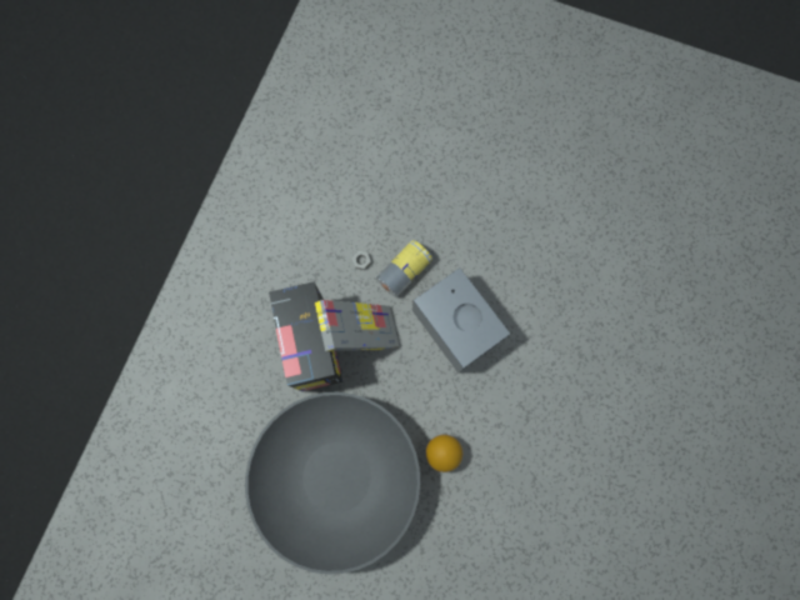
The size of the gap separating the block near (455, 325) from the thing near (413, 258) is 2.2 cm.
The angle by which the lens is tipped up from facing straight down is 12 deg.
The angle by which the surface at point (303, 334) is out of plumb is 90 deg.
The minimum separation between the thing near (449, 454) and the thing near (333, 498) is 2.0 cm.
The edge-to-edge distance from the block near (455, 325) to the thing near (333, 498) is 8.7 cm.
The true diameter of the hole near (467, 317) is 3.1 cm.
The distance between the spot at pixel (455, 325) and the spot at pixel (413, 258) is 9.6 cm.
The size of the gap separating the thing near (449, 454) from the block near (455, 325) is 7.0 cm.
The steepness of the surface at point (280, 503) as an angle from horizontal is 42 deg.
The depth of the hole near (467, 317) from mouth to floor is 1.0 cm.
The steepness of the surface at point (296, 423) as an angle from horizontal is 51 deg.
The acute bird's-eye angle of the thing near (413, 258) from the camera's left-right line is 47 deg.
